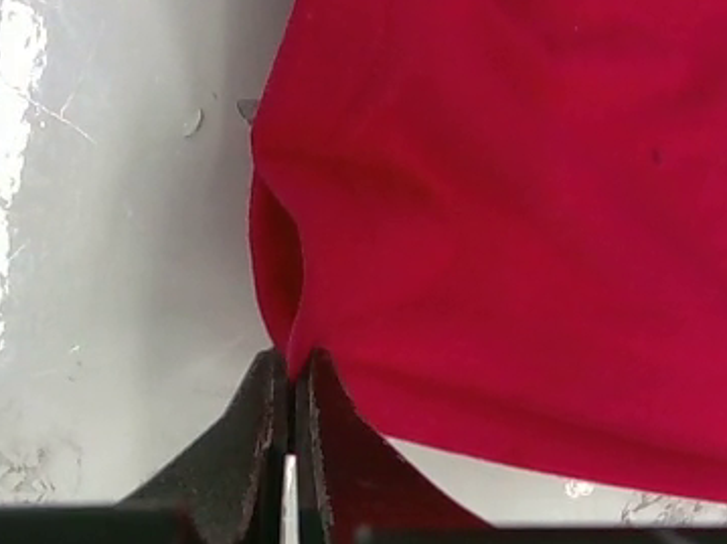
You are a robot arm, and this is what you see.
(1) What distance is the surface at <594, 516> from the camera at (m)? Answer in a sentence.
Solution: The depth is 0.201 m.
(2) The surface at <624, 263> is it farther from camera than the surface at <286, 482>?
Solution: yes
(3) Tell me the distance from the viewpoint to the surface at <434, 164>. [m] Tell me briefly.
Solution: Looks like 0.162 m.
